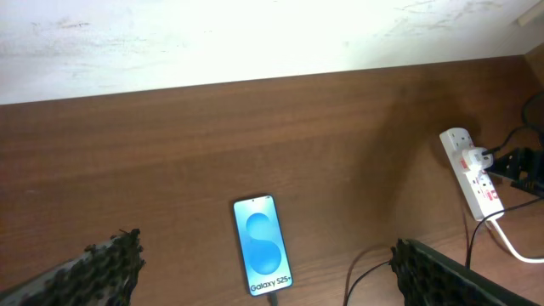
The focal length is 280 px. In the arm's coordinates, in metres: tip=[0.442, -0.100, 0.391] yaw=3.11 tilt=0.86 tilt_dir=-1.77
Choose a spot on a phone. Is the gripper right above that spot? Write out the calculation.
Phone: at (256, 216)
Spot straight below the gripper: (224, 261)
Offset right in the picture: about 0.050 m
Offset up in the picture: about 0.077 m
Picture right, in the arm's axes = (cos(yaw), sin(yaw)) = (cos(3.11), sin(3.11)) = (-1.000, 0.032)
Picture up, in the arm's axes = (-sin(yaw), cos(yaw)) = (-0.032, -1.000)
Move = offset right * picture right + offset up * picture up = 0.050 * (-1.000, 0.032) + 0.077 * (-0.032, -1.000) = (-0.052, -0.075) m
New position = tip + move = (0.442, -0.100) + (-0.052, -0.075) = (0.390, -0.175) m
Distance to move = sqrt((-0.052)^2 + (-0.075)^2) = 0.091 m
Lined up (within 0.02 m)? 0.091 >= 0.02, so no
